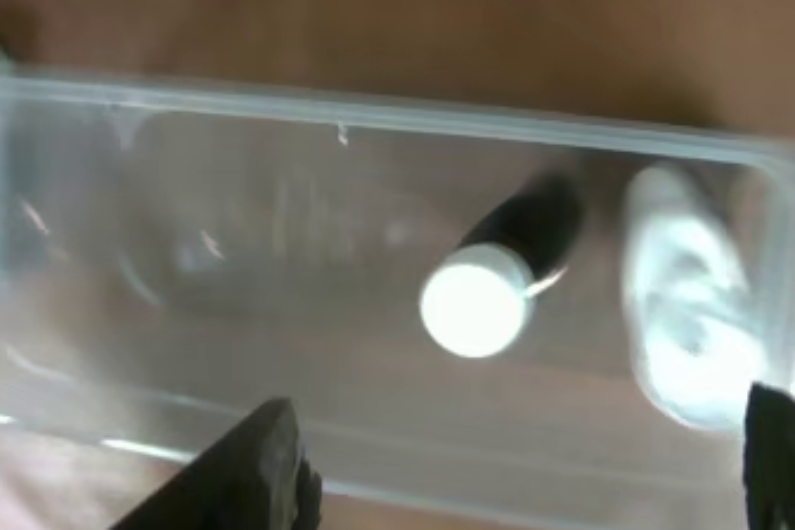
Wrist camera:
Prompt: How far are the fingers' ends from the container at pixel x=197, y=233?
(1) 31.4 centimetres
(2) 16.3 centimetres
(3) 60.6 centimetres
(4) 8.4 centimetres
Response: (1)

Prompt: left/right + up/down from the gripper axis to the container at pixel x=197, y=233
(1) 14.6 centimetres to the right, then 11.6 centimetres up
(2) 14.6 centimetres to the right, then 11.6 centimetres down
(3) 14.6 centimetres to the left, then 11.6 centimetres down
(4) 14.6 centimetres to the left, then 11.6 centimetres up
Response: (3)

